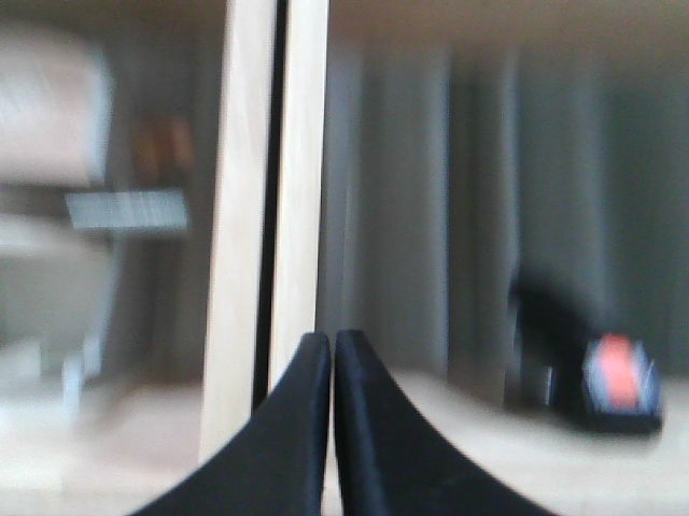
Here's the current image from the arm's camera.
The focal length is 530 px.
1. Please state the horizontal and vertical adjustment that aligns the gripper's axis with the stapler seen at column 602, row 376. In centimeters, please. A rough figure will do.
right: 15 centimeters, then down: 10 centimeters
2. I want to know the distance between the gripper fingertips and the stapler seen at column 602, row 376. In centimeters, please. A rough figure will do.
22 centimeters
